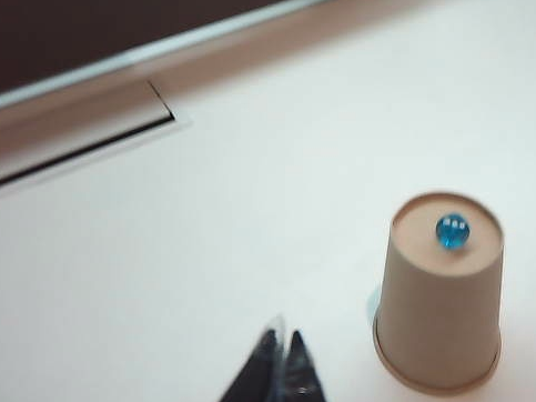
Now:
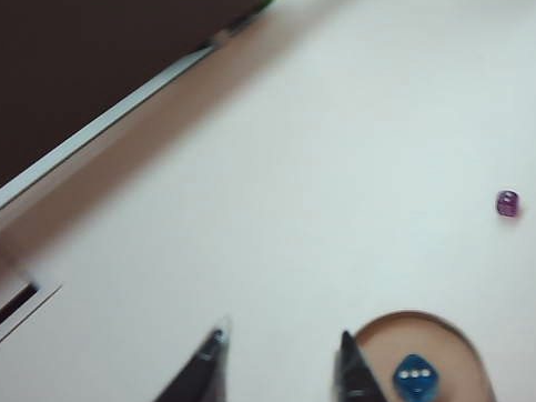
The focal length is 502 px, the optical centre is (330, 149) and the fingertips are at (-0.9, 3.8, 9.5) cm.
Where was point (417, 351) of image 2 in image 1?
[459, 218]
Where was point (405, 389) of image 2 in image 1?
[444, 232]
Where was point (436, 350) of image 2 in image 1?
[473, 222]
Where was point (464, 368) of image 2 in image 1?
[488, 238]
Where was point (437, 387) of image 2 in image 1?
[466, 241]
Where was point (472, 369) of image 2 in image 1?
[494, 240]
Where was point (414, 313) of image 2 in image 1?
[465, 198]
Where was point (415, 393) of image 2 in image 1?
[449, 237]
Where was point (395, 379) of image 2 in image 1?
[439, 224]
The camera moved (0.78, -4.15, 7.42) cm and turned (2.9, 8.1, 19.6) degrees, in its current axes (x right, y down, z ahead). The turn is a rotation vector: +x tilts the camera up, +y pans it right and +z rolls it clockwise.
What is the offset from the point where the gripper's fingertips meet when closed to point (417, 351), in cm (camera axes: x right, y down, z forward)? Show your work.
In image 1: (459, 218)
Lens distortion: small
Without the rotation = (459, 218) rotated by (-2.9, -8.1, -19.6) degrees = (407, 207)
Shift in y = 207 - 351 = -144 px
Pixels from centre = 207 - 149 = 58 px
Depth = (focal length · move down - pixels from centre · move ahead) / shift = (502 · (-4.15) - 58 · 7.42) / (-144) = (-2083.3 - 430.36) / (-144) = -2513.66 / (-144) = 17.5 cm
Right of the camera = (x - centre x) · depth / focal length = (417 - 330) · 17.5 / 502 = 3.0 cm
Down from the camera = (y - centre y) · depth / focal length = (351 - 149) · 17.5 / 502 = 7.0 cm
From the fingertips = (right, down, depth) - fingertips = (3.0, 7.0, 17.5) - (-0.9, 3.8, 9.5) = (3.9, 3.2, 8.0) cm
Between the fingers? no
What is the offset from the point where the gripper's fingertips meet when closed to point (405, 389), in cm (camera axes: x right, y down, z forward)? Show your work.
In image 1: (444, 232)
Lens distortion: small
Without the rotation = (444, 232) rotated by (-2.9, -8.1, -19.6) degrees = (398, 225)
Shift in y = 225 - 389 = -164 px
Pixels from centre = 225 - 149 = 76 px
Depth = (focal length · move down - pixels from centre · move ahead) / shift = (502 · (-4.15) - 76 · 7.42) / (-164) = (-2083.3 - 563.92) / (-164) = -2647.22 / (-164) = 16.1 cm
Right of the camera = (x - centre x) · depth / focal length = (405 - 330) · 16.1 / 502 = 2.4 cm
Down from the camera = (y - centre y) · depth / focal length = (389 - 149) · 16.1 / 502 = 7.7 cm
From the fingertips = (right, down, depth) - fingertips = (2.4, 7.7, 16.1) - (-0.9, 3.8, 9.5) = (3.3, 3.9, 6.6) cm
Between the fingers? no
